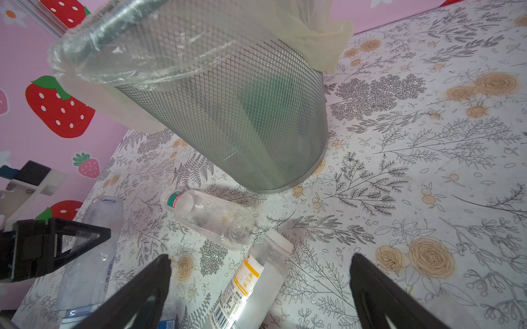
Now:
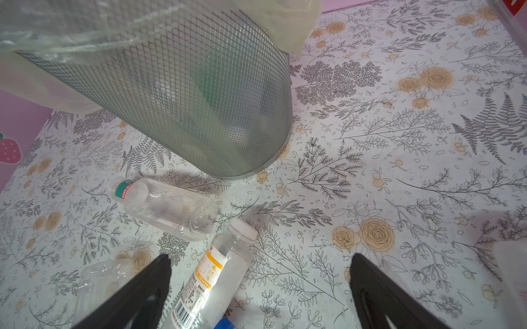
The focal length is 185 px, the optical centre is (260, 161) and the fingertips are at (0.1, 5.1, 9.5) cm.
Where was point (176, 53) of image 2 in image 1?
[227, 78]
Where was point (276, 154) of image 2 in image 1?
[311, 169]
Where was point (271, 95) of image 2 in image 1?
[306, 111]
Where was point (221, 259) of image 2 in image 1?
[257, 268]
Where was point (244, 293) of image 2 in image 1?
[279, 309]
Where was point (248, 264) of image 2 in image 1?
[283, 278]
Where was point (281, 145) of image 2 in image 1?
[317, 160]
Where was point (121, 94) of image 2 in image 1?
[183, 114]
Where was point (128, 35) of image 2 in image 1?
[194, 67]
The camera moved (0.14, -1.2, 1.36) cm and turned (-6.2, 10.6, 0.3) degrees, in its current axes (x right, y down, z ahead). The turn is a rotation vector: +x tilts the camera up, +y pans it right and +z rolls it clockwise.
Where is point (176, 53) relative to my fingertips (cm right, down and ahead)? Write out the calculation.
Same point in image 1: (227, 78)
Lens distortion: small
Corrected for the turn = (227, 78) rotated by (6.2, -10.6, -0.3) degrees = (186, 47)
Disparity in x = 186 − 176 = 10 px
Pixels from centre = 186 − 260 = -74 px
Depth = (focal length × move right − pixels from centre × move ahead) ÷ disparity = (185 × 0.14 − (-74) × 1.36) ÷ 10 = (25.9 − (-100.64)) ÷ 10 = 126.54 ÷ 10 = 12.7 cm
Right of the camera ≈ -5.8 cm
Down from the camera ≈ -6.9 cm
From the fingertips = (right, down, depth) − fingertips = (-5.8, -6.9, 12.7) − (0.1, 5.1, 9.5) = (-5.9, -12.0, 3.2) cm
Would closing now pinch that exact spot? no
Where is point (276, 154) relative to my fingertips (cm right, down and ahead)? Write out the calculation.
Same point in image 1: (311, 169)
Lens distortion: small
Corrected for the turn = (311, 169) rotated by (6.2, -10.6, -0.3) degrees = (276, 149)
Disparity in y = 149 − 154 = -5 px, too small to triangulate
Estimated depth ≈ 30.9 cm
Right of the camera = (x − centre x) × depth ÷ focal length = (276 − 260) × 30.9 ÷ 185 = 2.7 cm
Down from the camera = (y − centre y) × depth ÷ focal length = (154 − 161) × 30.9 ÷ 185 = -1.2 cm
From the fingertips = (right, down, depth) − fingertips = (2.7, -1.2, 30.9) − (0.1, 5.1, 9.5) = (2.6, -6.3, 21.4) cm
Would closing now pinch that exact spot? no
